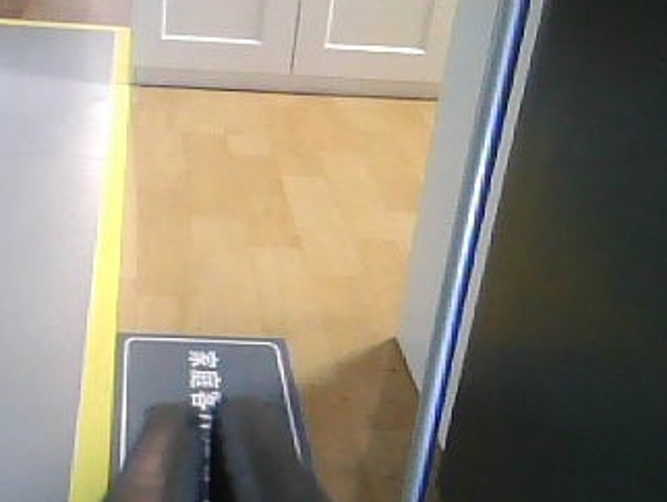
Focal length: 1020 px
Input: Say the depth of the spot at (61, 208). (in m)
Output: 2.073
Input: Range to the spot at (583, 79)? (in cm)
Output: 110.7
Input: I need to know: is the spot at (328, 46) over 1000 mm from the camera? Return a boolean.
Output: True
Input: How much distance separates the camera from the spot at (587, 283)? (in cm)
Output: 107.2
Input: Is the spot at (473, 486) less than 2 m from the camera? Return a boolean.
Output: True
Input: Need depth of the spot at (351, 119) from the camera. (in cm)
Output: 294.1
